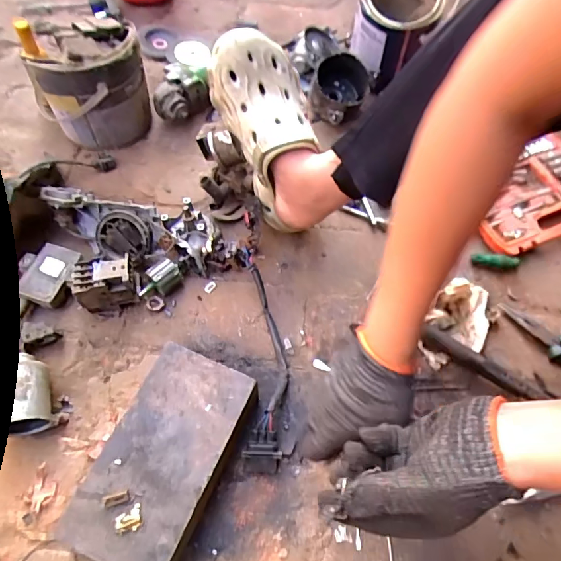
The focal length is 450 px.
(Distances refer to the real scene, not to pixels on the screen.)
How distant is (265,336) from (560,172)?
0.57 meters

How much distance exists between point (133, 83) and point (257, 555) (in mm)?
659

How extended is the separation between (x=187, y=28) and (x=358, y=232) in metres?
0.57

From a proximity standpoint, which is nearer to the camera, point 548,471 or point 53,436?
point 548,471

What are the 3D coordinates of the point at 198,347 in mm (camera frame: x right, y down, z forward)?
(-109, 89, 595)

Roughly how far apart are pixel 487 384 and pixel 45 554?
1.820 ft

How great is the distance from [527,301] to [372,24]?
50.7 centimetres

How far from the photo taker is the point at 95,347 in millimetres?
589

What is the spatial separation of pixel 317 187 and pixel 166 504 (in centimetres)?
38.4

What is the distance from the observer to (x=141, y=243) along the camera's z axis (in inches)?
24.07

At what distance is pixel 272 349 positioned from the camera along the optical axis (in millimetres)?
597

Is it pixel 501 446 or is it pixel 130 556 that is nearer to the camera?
pixel 501 446

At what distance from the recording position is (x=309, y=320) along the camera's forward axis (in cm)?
62.2

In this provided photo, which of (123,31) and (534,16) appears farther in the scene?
(123,31)

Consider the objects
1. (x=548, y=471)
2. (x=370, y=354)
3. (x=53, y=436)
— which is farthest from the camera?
(x=53, y=436)

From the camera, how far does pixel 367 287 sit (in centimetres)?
65.4

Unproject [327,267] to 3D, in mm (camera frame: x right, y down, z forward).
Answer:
(70, -19, 667)

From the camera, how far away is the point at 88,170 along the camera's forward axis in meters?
0.71

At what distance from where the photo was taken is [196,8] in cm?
92.7

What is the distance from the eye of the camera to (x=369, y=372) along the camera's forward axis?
390 mm

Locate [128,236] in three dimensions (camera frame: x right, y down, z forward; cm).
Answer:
(-20.9, -6.0, 61.3)

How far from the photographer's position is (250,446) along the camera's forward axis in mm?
511

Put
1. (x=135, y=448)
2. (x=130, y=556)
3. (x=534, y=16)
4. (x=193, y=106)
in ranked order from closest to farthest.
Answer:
(x=534, y=16) < (x=130, y=556) < (x=135, y=448) < (x=193, y=106)
